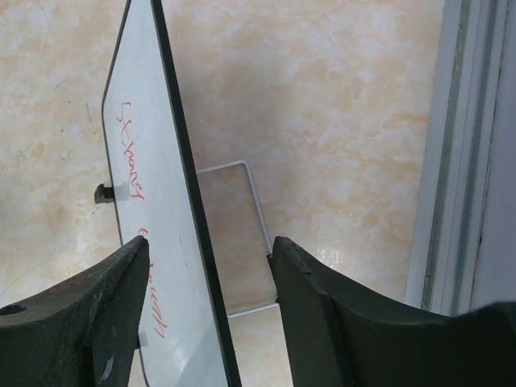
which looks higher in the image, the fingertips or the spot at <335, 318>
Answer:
the fingertips
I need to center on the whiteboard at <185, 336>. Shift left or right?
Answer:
left
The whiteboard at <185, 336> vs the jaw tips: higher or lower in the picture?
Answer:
lower
